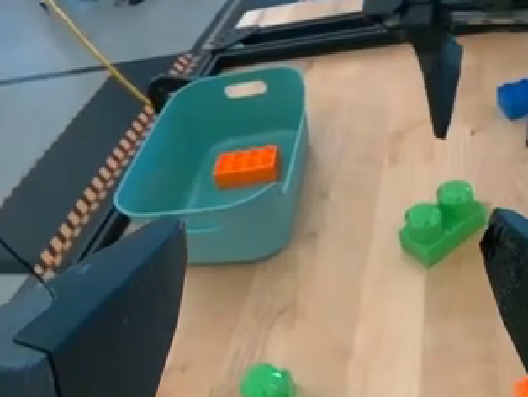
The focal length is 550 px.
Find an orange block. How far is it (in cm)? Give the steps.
Location: (244, 169)
Endpoints: (212, 173), (280, 162)
Size in pixels = sqrt((280 - 212)^2 + (173 - 162)^2) = 69 px
Physical size: about 7.1 cm
Depth = focal length * physical size / size in pixels = 550 * 7.1 / 69 = 56.6 cm
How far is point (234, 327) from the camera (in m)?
0.419
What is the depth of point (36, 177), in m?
2.434
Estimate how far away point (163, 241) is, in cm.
9.2
